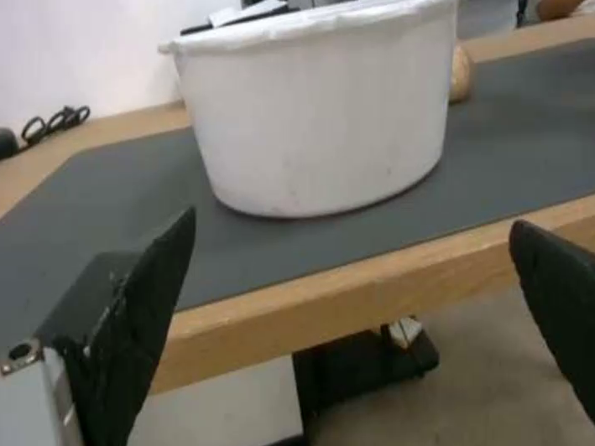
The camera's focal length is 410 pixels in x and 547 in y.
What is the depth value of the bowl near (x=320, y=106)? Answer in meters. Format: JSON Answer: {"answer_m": 0.247}
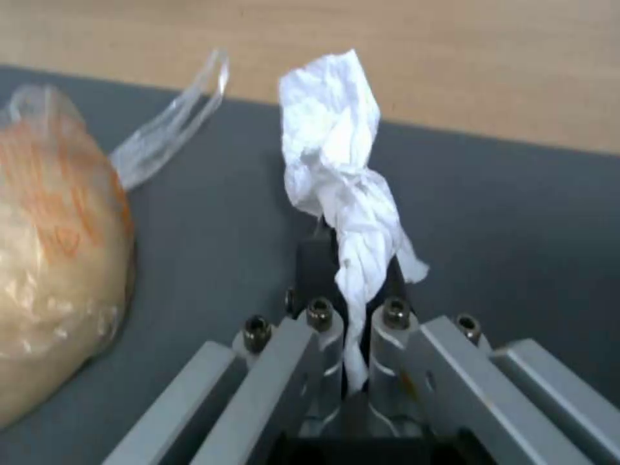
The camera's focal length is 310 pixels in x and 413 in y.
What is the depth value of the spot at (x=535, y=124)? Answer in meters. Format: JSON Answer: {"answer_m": 0.209}
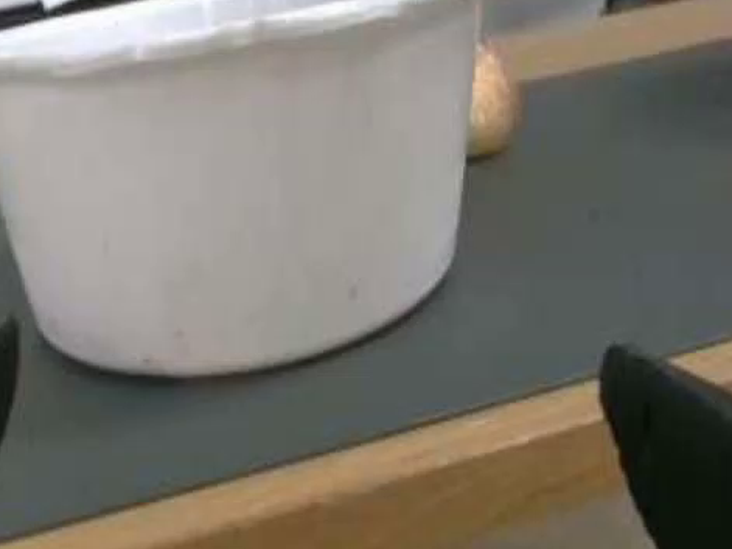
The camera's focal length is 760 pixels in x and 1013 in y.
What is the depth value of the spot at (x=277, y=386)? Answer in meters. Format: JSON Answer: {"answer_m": 0.278}
